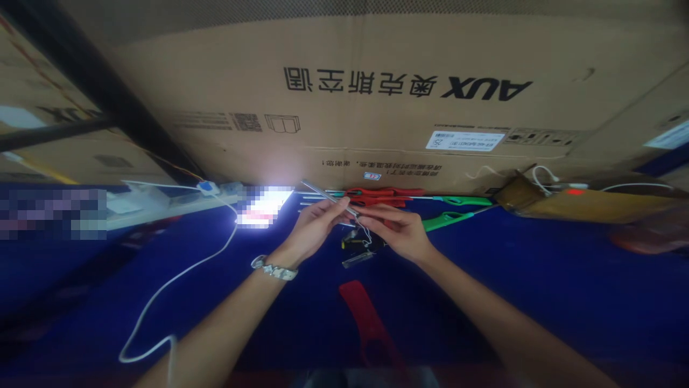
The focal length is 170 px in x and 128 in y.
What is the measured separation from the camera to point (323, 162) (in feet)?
1.327

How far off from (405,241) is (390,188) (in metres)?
0.267

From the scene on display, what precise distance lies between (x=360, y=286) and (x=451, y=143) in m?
0.393

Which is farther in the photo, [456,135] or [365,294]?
[456,135]

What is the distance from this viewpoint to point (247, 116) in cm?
31.5

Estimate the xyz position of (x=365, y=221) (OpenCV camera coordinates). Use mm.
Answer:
(22, 50, 236)

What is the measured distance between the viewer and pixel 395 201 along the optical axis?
430 mm

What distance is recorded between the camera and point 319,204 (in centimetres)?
27.4

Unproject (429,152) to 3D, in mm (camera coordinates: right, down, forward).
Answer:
(175, -120, 380)

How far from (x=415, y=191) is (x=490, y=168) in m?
0.185

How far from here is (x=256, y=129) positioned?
334 millimetres

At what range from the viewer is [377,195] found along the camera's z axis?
0.444m

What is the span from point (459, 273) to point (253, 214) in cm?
41.4

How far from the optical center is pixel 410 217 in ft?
0.794

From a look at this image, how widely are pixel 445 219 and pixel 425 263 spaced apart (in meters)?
0.212

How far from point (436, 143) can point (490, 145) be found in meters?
0.117

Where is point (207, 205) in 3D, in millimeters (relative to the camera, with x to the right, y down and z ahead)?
(-309, 32, 374)

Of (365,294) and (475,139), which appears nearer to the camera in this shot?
(365,294)

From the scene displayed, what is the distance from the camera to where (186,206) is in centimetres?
37.5

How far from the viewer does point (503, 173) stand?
0.438m
